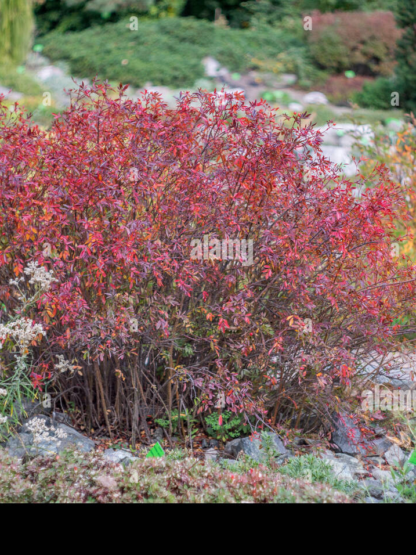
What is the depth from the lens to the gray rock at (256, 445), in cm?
320.1
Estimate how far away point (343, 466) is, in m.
3.201
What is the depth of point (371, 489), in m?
2.990
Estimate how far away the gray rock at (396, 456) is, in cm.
335.2
